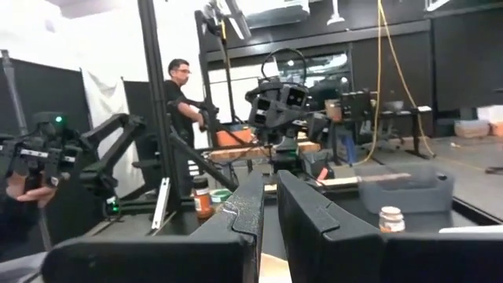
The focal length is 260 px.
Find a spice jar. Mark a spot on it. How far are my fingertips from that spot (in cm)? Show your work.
Where the fingertips would meet: pixel (275, 182), depth ≈ 10.9 cm
Spice jar: pixel (391, 222), depth ≈ 46.7 cm
Forward = object depth − fingertip depth = 46.7 − 10.9 = 35.8 cm
Right of the fingertips ≈ 25.0 cm
Down from the fingertips ≈ 13.6 cm
Straight-line distance = √(forward² + right² + down²) = √(35.8² + 25.0² + 13.6²) = 45.7 cm
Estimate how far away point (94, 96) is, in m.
2.267
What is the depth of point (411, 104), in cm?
408.1
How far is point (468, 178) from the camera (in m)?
2.845
